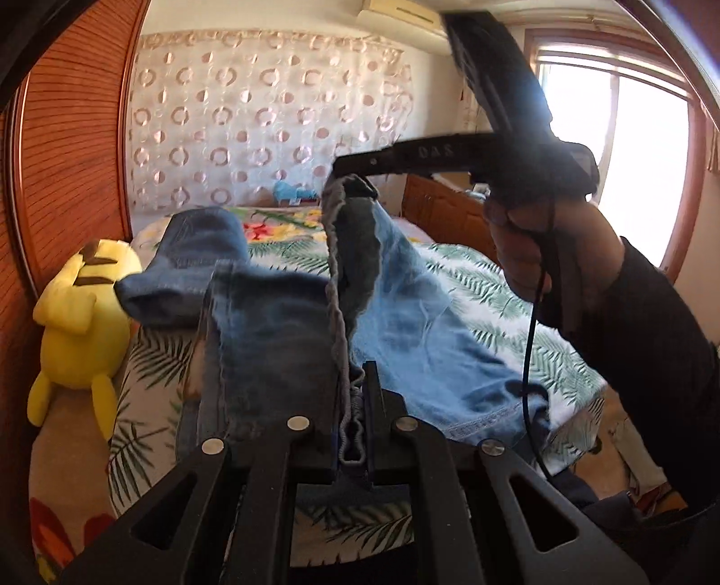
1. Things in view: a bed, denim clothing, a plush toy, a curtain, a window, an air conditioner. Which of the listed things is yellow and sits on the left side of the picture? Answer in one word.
Plush
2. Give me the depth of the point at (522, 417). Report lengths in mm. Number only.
188
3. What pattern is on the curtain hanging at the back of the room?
The curtain has a pattern of circles and rings on a pale background.
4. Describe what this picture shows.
A black gripper holds a piece of blue denim clothing above a bed with a leaf-print cover, while a hand holds another black gripper device on the right and a yellow plush toy sits on the left.
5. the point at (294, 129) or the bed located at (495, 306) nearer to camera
bed located at (495, 306)
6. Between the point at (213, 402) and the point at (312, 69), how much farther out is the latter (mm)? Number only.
1251
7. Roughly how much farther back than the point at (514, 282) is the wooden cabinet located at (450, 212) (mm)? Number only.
1620
